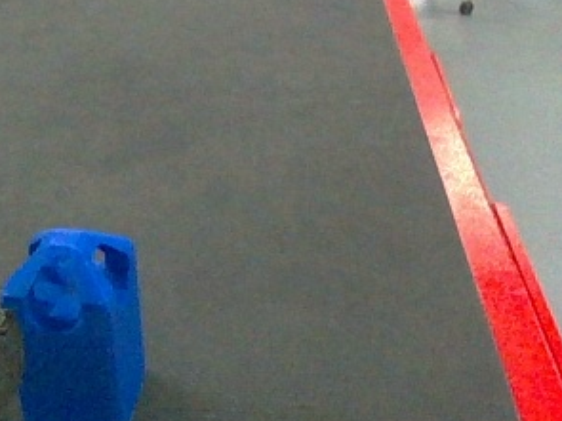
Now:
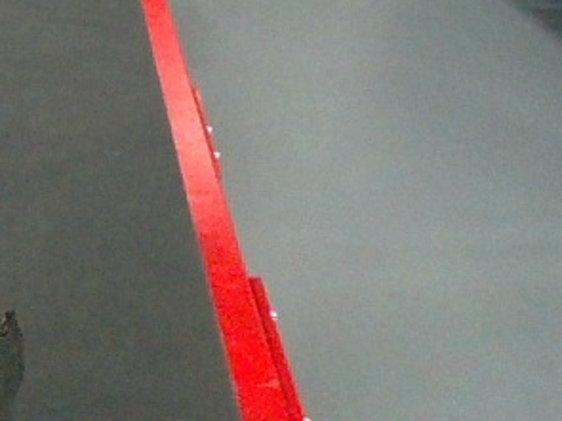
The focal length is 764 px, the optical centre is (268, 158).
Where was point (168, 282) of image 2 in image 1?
[409, 199]
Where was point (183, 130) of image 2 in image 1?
[422, 84]
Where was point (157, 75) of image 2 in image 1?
[396, 45]
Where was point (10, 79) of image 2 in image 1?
[259, 46]
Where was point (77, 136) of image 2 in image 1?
[320, 88]
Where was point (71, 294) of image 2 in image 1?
[315, 202]
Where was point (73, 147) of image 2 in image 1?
[316, 96]
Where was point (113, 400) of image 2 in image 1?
[356, 284]
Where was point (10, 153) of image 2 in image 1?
[259, 99]
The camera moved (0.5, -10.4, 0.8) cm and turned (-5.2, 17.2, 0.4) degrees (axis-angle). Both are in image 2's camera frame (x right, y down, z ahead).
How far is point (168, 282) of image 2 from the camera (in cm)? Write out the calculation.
Same point in image 1: (409, 199)
Lens distortion: small
Corrected for the turn = (409, 199) rotated by (5.2, -17.2, -0.4) degrees = (178, 129)
Shift in y = 129 - 282 = -153 px
Pixels from centre = 129 - 158 = -29 px
Depth = (focal length * move down - pixels from centre * move ahead) / shift = (764 * (-10.4) - (-29) * 0.8) / (-153) = (-7945.6 - (-23.2)) / (-153) = -7922.4 / (-153) = 51.8 cm
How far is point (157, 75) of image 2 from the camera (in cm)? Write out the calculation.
Same point in image 1: (396, 45)
Lens distortion: small
Corrected for the turn = (396, 45) rotated by (5.2, -17.2, -0.4) degrees = (164, -27)
Shift in y = -27 - 75 = -102 px
Pixels from centre = -27 - 158 = -185 px
Depth = (focal length * move down - pixels from centre * move ahead) / shift = (764 * (-10.4) - (-185) * 0.8) / (-102) = (-7945.6 - (-148)) / (-102) = -7797.6 / (-102) = 76.4 cm
